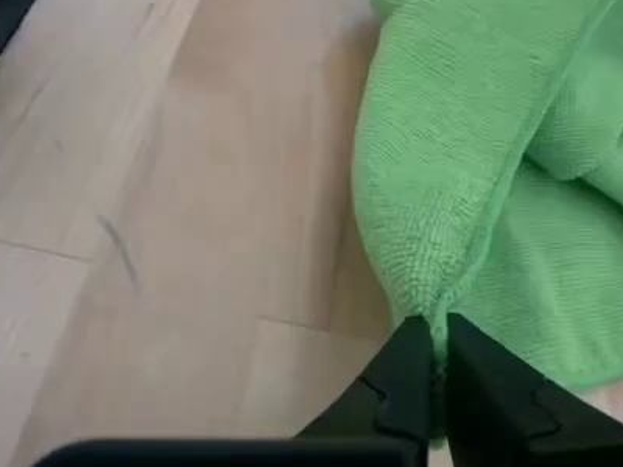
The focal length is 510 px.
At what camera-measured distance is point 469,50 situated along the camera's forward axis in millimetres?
163

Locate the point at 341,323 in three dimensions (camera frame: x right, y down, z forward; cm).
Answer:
(1.0, 2.8, 15.5)

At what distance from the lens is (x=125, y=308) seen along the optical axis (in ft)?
0.464

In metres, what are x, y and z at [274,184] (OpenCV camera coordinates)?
(-0.011, -0.016, 0.172)

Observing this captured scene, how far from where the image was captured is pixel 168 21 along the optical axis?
19.1 centimetres

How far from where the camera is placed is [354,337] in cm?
15.4

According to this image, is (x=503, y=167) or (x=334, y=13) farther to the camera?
(x=334, y=13)

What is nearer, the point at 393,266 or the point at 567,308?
the point at 393,266

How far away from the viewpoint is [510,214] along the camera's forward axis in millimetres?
181

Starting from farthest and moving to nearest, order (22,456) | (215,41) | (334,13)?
(334,13) > (215,41) > (22,456)

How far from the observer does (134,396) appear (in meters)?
0.132

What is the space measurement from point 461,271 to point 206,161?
0.092 m

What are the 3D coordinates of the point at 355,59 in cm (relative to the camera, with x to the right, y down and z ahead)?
(1.9, -7.2, 20.9)

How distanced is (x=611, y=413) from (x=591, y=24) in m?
0.139

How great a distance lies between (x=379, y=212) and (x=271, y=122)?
6.7 cm

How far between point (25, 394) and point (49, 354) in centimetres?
1.0

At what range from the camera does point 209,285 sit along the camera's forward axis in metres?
0.150

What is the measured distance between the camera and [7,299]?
0.444 feet

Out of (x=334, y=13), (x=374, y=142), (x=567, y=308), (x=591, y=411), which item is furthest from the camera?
(x=334, y=13)

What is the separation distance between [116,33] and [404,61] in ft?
0.322

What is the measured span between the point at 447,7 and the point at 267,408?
14.3 cm

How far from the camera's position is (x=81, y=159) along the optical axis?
158mm

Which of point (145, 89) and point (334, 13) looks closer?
point (145, 89)
